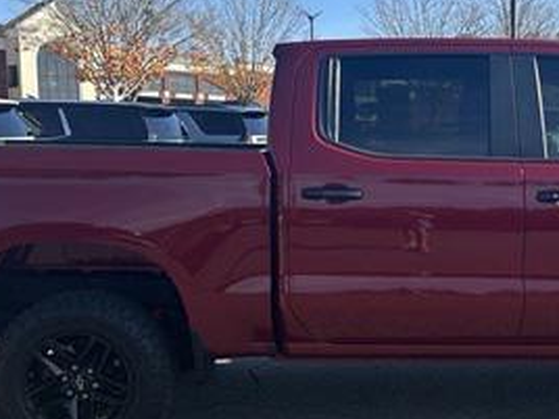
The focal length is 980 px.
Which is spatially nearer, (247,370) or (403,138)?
(403,138)

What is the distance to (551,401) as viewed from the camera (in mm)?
5297

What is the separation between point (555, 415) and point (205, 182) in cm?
224

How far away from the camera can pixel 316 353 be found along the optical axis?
4617mm

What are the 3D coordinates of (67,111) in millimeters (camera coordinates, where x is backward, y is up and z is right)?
(-14539, 1382, -2974)

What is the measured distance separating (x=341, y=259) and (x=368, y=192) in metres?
0.33

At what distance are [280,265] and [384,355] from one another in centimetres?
65

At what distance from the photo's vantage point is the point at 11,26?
66828 millimetres

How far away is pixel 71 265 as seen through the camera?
4.86 m

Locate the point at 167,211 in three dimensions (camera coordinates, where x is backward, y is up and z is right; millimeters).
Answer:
(-4499, -12, -492)

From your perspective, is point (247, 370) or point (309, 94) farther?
point (247, 370)

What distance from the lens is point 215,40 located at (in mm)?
49140

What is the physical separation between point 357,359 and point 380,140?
1.04 m

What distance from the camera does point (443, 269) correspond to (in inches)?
172

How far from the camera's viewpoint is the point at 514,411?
5.13 metres

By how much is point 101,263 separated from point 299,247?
1.00m

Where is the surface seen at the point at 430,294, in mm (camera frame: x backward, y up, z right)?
(-4396, -389, 687)

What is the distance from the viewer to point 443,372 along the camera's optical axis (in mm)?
5997

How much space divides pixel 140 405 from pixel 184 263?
0.68 m

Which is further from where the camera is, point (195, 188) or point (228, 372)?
point (228, 372)

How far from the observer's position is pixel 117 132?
14690mm
